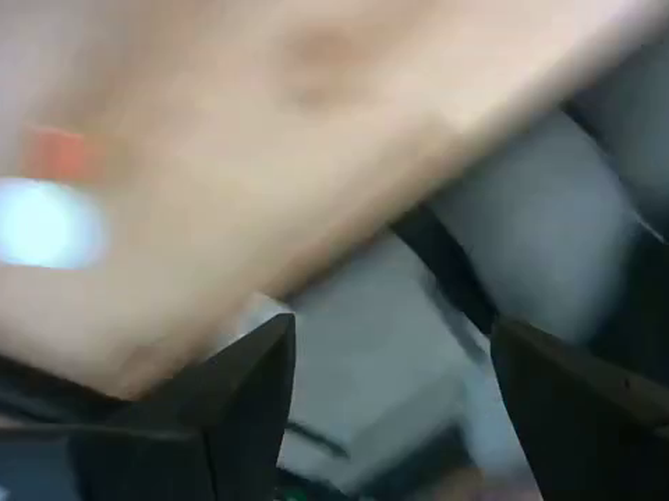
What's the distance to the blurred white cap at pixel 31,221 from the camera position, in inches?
8 inches.

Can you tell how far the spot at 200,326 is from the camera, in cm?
Maybe 25 centimetres.

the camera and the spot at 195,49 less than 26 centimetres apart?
yes

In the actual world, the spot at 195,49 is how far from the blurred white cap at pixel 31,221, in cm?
It comes to 10 centimetres.

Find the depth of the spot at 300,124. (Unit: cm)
That's 20 centimetres.

